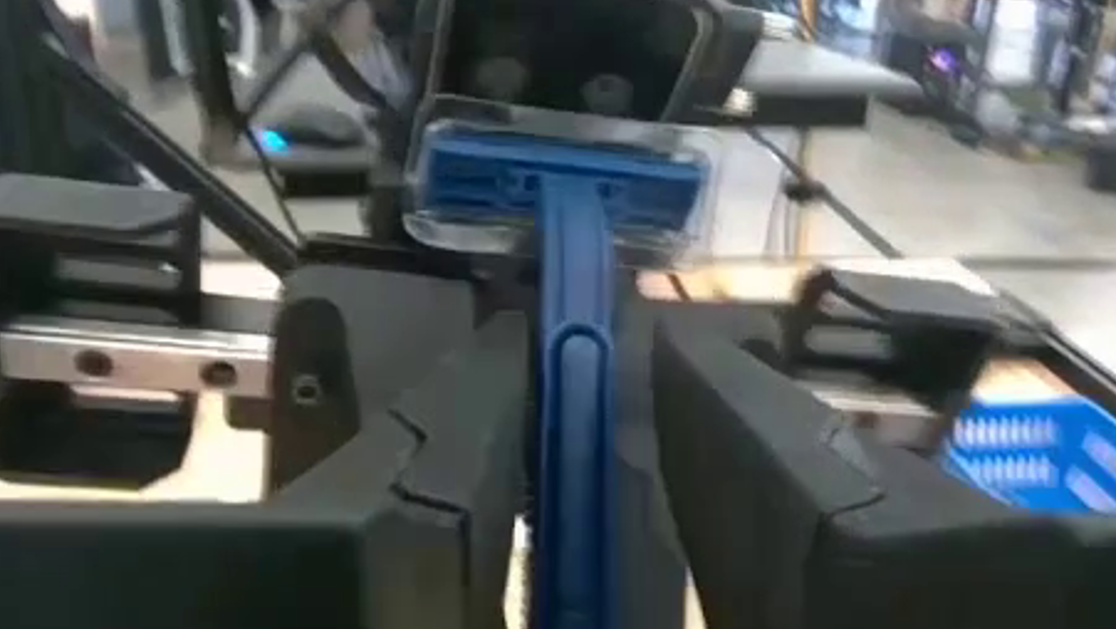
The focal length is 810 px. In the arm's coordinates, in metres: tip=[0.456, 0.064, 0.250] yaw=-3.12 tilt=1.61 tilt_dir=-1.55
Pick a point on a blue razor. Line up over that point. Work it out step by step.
Blue razor: pixel (570, 313)
Spot straight below the gripper: (604, 342)
Error right in the picture ~ -0.005 m
Error up in the picture ~ -0.006 m (as if seen from straight overhead; perspective puts the point's pixel above the landing spot)
Picture right, in the arm's axes = (cos(yaw), sin(yaw)) = (cos(-3.12), sin(-3.12)) = (-1.000, -0.022)
Picture up, in the arm's axes = (-sin(yaw), cos(yaw)) = (0.022, -1.000)
Move = error right * picture right + error up * picture up = -0.005 * (-1.000, -0.022) + (-0.006) * (0.022, -1.000) = (0.005, 0.006) m
Goal = tip + move = (0.456, 0.064) + (0.005, 0.006) = (0.461, 0.070) m
Distance to move = sqrt(0.005**2 + 0.006**2) = 0.008 m
Lined up before moving (within 0.02 m)? 0.008 < 0.02, so yes
